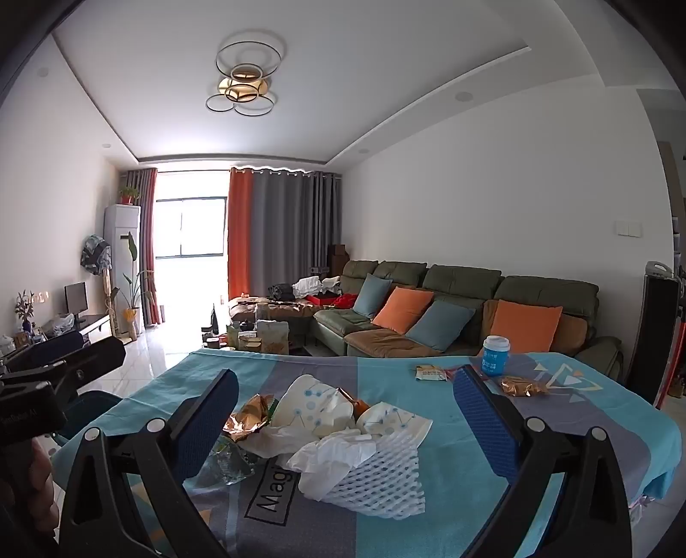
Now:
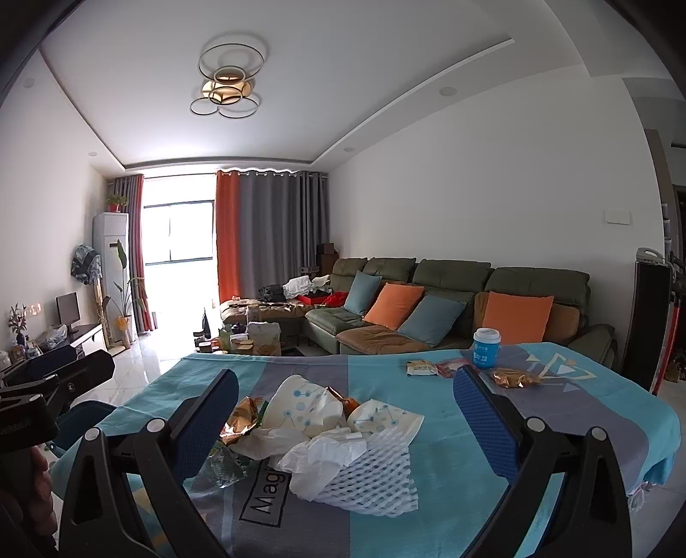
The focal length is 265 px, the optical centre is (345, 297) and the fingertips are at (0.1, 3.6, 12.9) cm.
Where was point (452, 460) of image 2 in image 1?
[459, 464]
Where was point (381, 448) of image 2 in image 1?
[390, 451]
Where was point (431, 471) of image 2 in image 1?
[438, 475]
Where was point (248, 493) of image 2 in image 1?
[255, 491]
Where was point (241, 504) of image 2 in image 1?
[246, 501]
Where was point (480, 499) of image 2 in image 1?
[485, 503]
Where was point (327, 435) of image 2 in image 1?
[337, 435]
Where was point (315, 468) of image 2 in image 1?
[324, 467]
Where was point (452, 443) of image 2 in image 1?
[460, 447]
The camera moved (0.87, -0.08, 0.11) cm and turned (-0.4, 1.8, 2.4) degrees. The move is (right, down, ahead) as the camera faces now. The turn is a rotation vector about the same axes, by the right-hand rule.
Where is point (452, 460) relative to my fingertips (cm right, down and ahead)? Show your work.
Same point in image 1: (459, 464)
Lens distortion: too large to triangulate
Estimated depth ≈ 25.0 cm
Right of the camera ≈ 12.6 cm
Down from the camera ≈ 19.1 cm
From the fingertips = (right, down, depth) − fingertips = (12.6, 19.1, 25.0) − (0.1, 3.6, 12.9) = (12.5, 15.5, 12.1) cm
Is that point where the fingertips would close? no
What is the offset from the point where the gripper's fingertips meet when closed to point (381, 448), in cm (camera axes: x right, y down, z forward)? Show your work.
Same point in image 1: (390, 451)
Lens distortion: too large to triangulate
Estimated depth ≈ 24.8 cm
Right of the camera ≈ 3.9 cm
Down from the camera ≈ 16.1 cm
From the fingertips = (right, down, depth) − fingertips = (3.9, 16.1, 24.8) − (0.1, 3.6, 12.9) = (3.8, 12.5, 11.9) cm
Is that point where the fingertips would close? no
